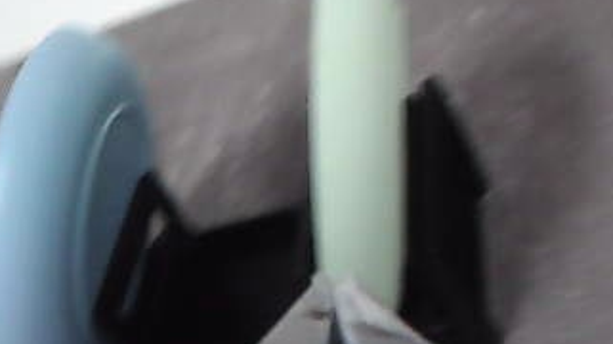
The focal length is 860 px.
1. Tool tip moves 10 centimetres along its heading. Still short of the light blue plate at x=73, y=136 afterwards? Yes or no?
yes
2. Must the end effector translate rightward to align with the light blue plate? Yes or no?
no
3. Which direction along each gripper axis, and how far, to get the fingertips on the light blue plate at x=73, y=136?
left: 11.4 centimetres; down: 6.3 centimetres; forward: 23.7 centimetres
